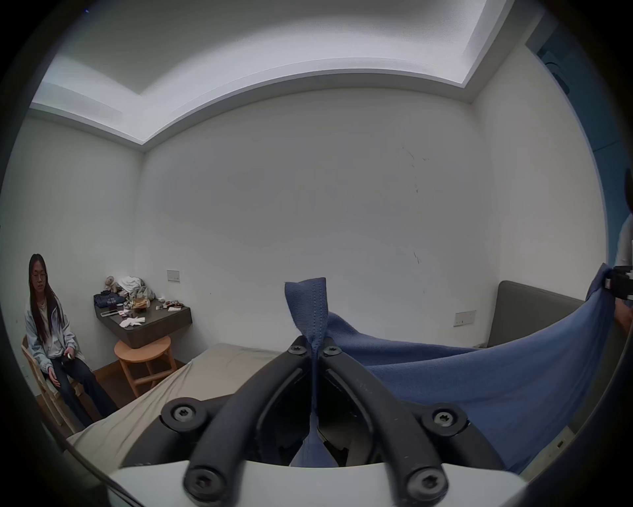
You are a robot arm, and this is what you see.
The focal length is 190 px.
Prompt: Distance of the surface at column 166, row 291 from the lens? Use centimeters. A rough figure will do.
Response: 132 centimeters, roughly.

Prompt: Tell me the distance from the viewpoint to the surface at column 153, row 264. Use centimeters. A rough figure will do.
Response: Approximately 134 centimeters.

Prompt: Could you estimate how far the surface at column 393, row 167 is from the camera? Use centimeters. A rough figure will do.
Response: Close to 98 centimeters.

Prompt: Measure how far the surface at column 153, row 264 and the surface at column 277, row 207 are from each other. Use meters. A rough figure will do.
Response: Approximately 1.40 meters.

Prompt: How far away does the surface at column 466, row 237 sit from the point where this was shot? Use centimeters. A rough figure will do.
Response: About 91 centimeters.

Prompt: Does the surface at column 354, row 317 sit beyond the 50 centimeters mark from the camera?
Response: yes

